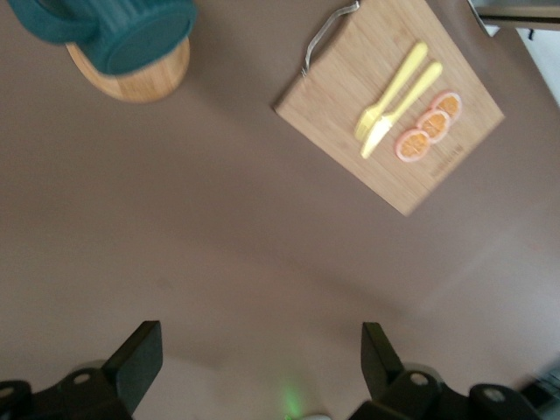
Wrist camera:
how far from the handle at <55, 28> are the gripper tips right now
[millimetres] Answer in JSON. -> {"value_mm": 189}
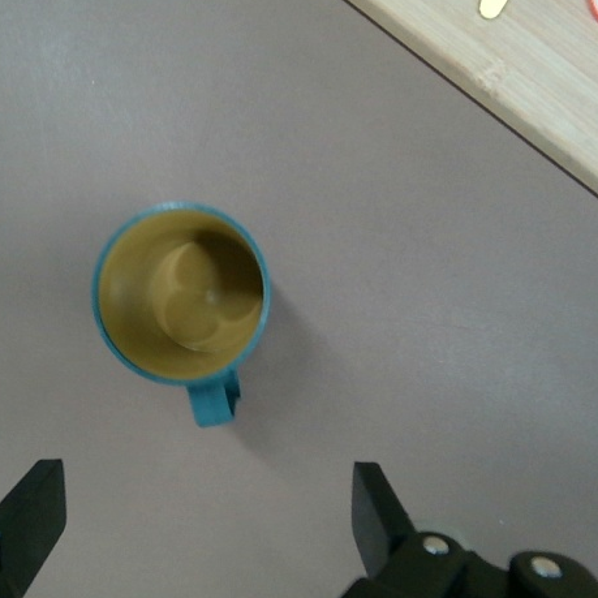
how far from the cup are the gripper tips right now
[millimetres] Answer in JSON. -> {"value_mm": 178}
